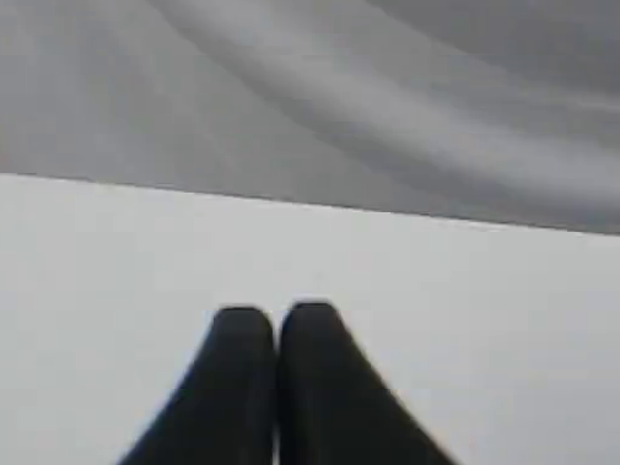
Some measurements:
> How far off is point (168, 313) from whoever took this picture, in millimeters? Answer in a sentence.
From where the picture was taken, point (168, 313) is about 556 millimeters away.
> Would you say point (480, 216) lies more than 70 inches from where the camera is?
No
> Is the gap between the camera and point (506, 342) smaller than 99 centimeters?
Yes
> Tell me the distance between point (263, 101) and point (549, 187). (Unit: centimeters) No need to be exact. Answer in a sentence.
From point (263, 101) to point (549, 187) it is 33 centimeters.
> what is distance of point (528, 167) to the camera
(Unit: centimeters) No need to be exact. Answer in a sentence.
From the viewpoint of this photo, point (528, 167) is 123 centimeters away.
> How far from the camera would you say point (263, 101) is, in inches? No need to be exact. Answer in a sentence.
The distance between the lens and point (263, 101) is 48 inches.
